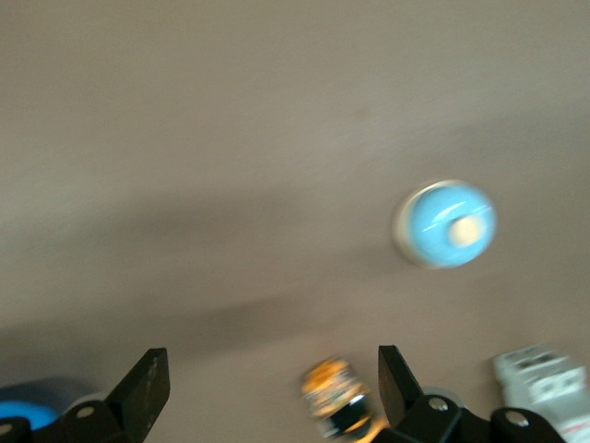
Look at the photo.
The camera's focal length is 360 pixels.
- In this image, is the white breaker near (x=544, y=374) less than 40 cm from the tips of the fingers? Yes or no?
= yes
